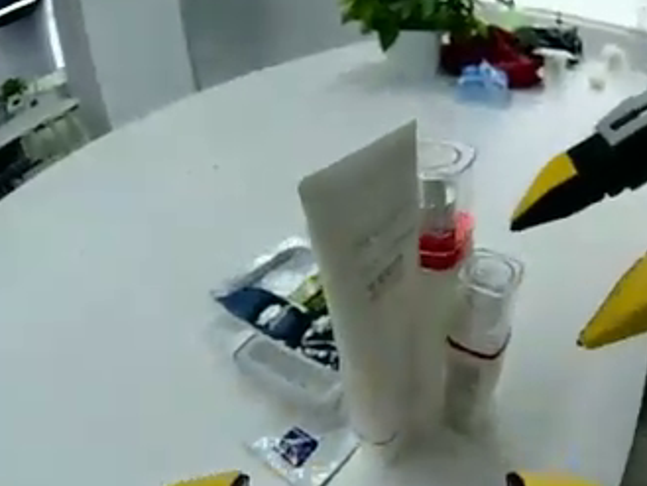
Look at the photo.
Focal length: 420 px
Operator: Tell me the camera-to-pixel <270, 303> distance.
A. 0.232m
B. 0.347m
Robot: B. 0.347m
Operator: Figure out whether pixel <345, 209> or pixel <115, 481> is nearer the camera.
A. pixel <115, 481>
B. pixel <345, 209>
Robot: B. pixel <345, 209>
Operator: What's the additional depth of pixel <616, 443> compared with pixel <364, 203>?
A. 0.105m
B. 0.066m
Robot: B. 0.066m
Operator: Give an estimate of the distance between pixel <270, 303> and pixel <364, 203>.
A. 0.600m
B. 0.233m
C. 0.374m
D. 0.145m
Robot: B. 0.233m
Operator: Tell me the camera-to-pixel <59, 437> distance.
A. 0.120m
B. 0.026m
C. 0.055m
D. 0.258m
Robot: D. 0.258m
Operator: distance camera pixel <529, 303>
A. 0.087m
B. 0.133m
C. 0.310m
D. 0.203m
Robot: C. 0.310m
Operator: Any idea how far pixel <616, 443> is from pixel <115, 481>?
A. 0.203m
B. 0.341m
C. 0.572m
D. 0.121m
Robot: B. 0.341m
